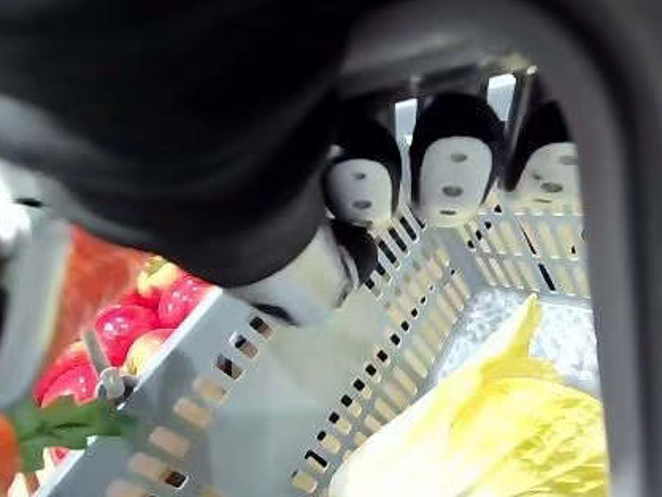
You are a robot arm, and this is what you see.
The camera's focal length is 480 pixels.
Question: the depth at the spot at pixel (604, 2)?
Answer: 4.5 cm

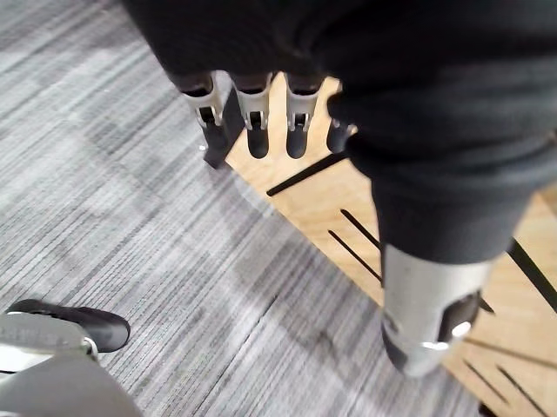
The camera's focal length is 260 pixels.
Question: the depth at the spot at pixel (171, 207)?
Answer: 58.7 cm

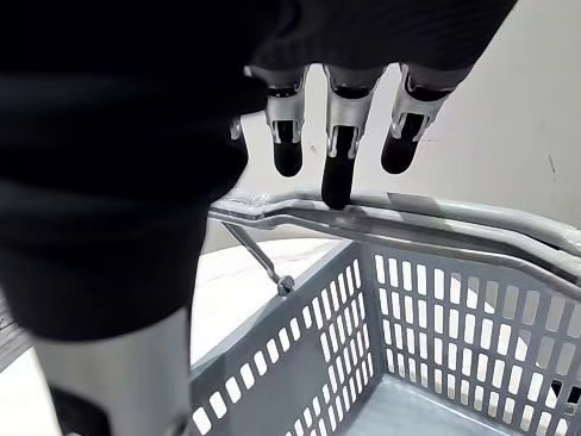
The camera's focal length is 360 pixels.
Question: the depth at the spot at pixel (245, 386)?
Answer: 24.5 cm

